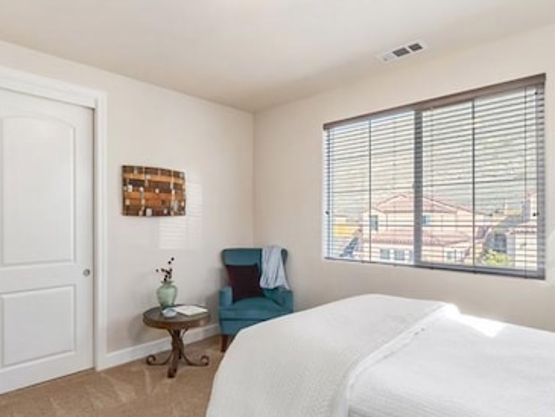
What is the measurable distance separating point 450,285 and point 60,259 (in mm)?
3058

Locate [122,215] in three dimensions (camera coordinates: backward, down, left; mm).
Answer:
(-3239, 66, 1381)

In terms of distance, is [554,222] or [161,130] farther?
[161,130]

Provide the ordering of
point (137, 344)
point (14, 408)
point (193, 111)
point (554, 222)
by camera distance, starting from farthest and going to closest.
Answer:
point (193, 111)
point (137, 344)
point (554, 222)
point (14, 408)

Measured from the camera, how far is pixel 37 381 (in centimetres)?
266

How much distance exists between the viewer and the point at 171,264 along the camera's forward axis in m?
3.62

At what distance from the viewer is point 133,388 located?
2685 mm

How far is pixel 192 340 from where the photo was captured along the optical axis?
3.80 meters

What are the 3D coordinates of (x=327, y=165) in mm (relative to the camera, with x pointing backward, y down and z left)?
(-3971, -411, -458)

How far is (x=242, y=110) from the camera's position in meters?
4.43

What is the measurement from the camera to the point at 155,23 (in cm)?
248

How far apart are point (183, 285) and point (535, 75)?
3.21m

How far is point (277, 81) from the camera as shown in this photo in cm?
360

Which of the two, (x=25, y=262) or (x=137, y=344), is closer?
(x=25, y=262)

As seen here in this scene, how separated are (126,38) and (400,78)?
2203mm

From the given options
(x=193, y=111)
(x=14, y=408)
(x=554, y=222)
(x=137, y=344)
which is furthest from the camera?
(x=193, y=111)

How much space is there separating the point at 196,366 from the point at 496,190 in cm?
269

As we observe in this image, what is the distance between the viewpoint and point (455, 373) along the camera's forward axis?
149cm

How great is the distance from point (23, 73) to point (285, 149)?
2.52 meters

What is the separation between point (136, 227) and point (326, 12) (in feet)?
7.34

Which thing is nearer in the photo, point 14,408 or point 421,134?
point 14,408

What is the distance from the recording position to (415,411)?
124cm

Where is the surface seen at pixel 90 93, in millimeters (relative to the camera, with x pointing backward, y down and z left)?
(-3056, -934, 1550)
